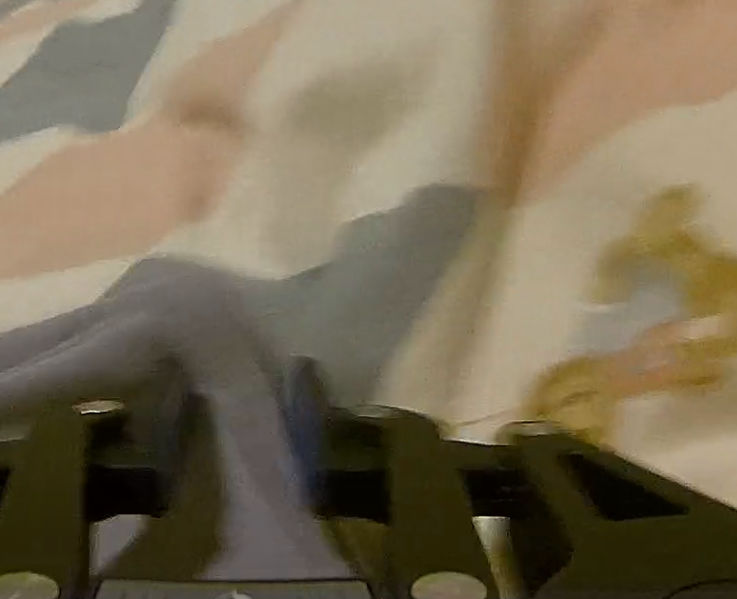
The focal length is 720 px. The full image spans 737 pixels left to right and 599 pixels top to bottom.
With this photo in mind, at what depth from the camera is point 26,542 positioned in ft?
0.21

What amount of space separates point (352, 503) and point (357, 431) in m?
0.01

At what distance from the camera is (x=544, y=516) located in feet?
0.25

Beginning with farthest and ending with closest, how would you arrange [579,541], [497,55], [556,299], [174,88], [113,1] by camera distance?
1. [113,1]
2. [174,88]
3. [497,55]
4. [556,299]
5. [579,541]

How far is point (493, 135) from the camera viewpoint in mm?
197

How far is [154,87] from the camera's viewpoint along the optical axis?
0.32 metres

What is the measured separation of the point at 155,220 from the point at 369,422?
0.17 meters

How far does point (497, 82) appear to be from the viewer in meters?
0.21

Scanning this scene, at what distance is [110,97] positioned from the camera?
34.6 centimetres

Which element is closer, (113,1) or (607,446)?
(607,446)

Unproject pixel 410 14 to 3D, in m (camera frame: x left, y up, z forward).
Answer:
(-0.016, 0.095, 0.234)

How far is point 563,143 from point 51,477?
0.17 m

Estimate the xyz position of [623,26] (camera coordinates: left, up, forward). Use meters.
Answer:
(-0.087, 0.086, 0.216)

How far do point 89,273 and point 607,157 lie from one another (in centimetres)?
16.7

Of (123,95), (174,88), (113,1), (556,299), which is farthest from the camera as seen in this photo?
(113,1)

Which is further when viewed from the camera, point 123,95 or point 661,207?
point 123,95

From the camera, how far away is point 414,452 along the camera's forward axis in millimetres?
90

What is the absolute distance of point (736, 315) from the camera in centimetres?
13.3

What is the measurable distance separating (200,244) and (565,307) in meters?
0.12

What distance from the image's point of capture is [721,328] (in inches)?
5.29

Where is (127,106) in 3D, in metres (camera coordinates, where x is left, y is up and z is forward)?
(0.117, 0.094, 0.333)

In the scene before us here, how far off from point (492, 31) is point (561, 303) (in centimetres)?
9.4

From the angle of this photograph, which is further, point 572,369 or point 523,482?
point 572,369
